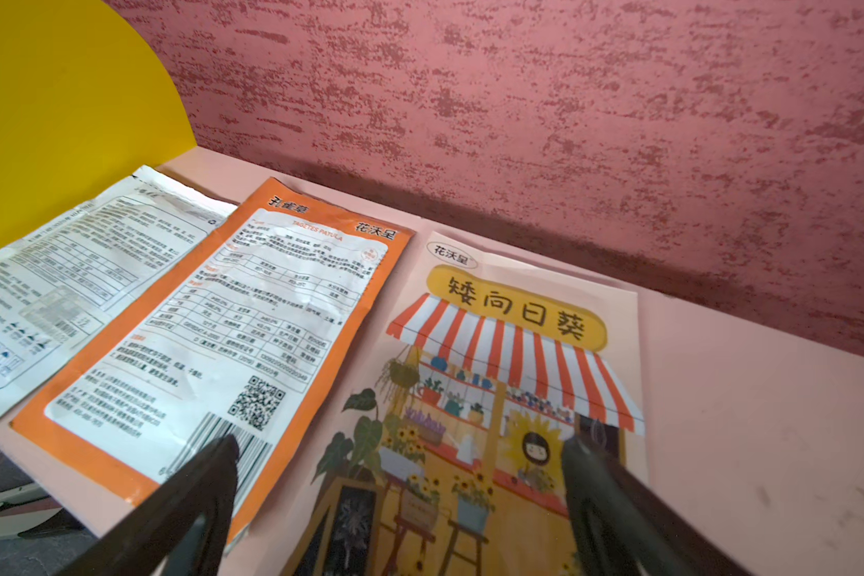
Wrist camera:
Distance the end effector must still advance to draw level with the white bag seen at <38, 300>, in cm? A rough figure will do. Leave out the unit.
8
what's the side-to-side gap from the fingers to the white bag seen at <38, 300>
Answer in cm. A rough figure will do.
18 left
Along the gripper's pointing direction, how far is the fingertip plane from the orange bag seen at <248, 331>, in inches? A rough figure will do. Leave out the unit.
3
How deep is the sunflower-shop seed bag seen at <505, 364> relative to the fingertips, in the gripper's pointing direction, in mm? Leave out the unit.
58
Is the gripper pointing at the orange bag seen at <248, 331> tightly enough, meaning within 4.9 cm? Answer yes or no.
No.
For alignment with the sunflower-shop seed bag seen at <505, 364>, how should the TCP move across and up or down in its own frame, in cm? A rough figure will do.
5 right, then 2 down
